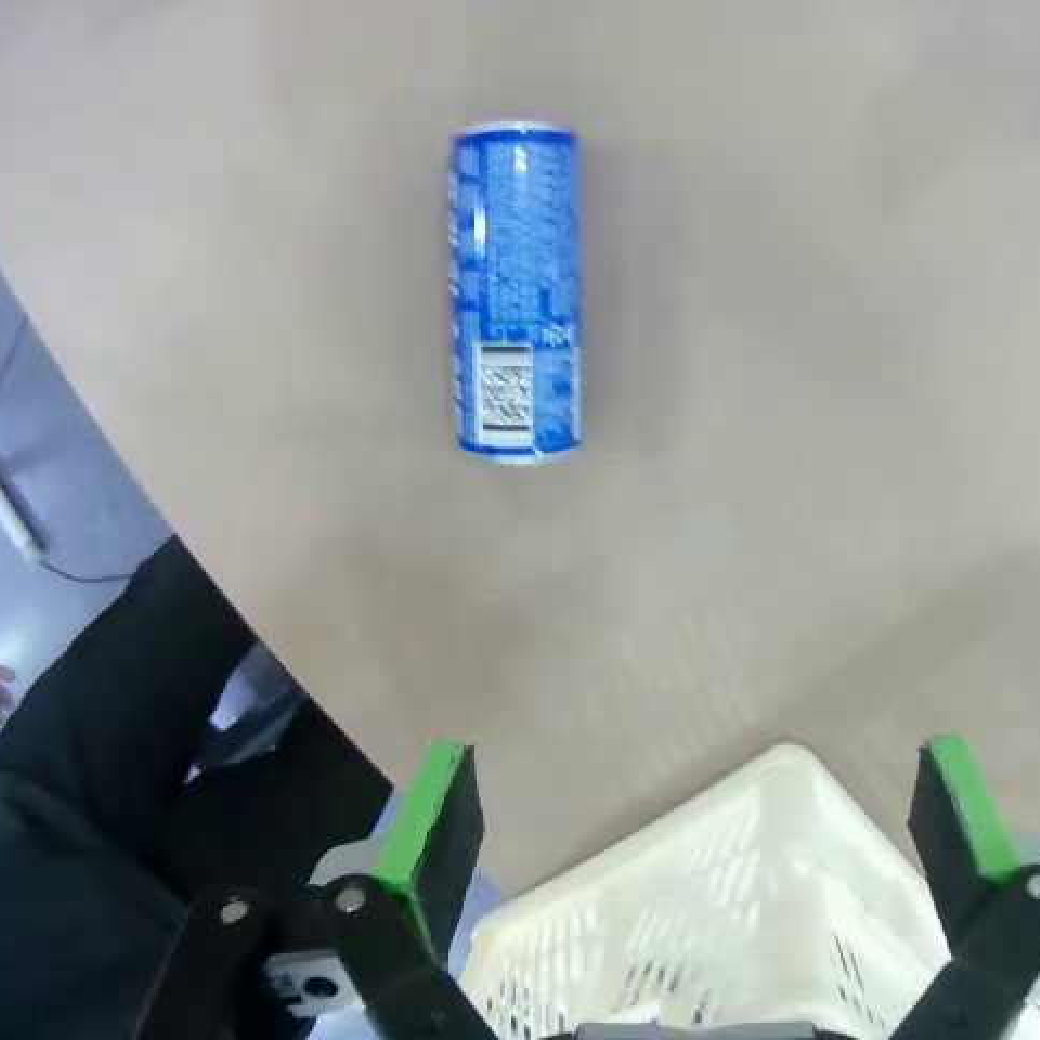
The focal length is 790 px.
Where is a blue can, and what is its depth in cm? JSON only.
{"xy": [512, 185], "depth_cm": 27.3}
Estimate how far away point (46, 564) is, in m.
1.483
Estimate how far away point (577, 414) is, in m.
0.317
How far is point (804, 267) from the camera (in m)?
0.315
